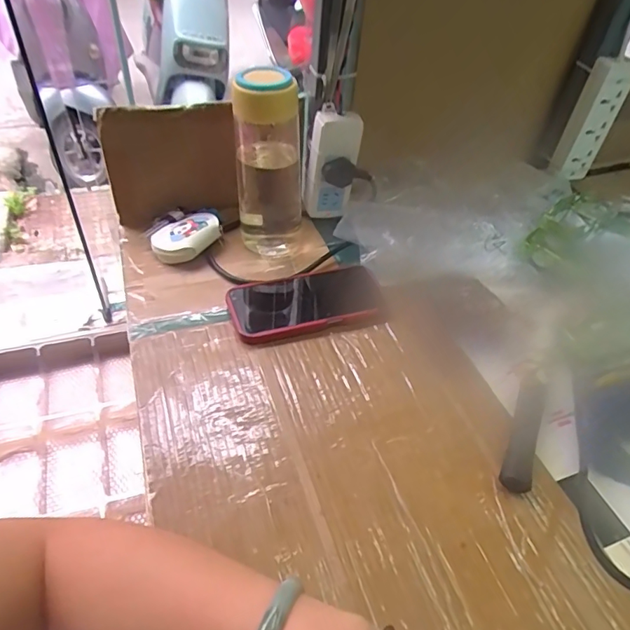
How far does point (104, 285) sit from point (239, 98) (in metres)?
1.364

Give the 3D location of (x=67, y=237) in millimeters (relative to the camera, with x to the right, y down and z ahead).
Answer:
(-1021, -321, 2038)

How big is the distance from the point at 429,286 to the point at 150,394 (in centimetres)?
32.6

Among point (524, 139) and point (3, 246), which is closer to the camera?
point (524, 139)

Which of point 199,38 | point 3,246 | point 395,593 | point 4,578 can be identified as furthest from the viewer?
point 199,38

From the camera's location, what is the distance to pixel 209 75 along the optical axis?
256.2 centimetres

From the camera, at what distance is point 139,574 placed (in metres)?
0.284

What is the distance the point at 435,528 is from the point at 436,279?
28.9 centimetres

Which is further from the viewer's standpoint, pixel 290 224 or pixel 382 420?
pixel 290 224

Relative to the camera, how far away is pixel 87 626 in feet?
0.910

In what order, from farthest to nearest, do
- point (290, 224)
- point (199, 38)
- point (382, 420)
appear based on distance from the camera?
point (199, 38) > point (290, 224) > point (382, 420)

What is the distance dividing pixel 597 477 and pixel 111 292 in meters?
1.585

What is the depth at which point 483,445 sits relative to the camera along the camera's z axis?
0.422 m

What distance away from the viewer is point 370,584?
1.112ft

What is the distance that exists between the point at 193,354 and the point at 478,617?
1.035ft

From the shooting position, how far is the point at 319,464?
0.399 metres

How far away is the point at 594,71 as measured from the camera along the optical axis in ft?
2.093

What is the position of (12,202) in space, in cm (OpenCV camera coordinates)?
(-135.7, -50.7, 222.1)

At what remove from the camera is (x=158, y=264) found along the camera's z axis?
0.571 meters

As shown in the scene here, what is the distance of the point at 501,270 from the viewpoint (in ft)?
1.910

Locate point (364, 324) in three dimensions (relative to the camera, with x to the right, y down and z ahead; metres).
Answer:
(0.051, 0.010, 0.511)

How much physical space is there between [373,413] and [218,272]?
0.811 feet

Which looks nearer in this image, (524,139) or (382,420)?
(382,420)
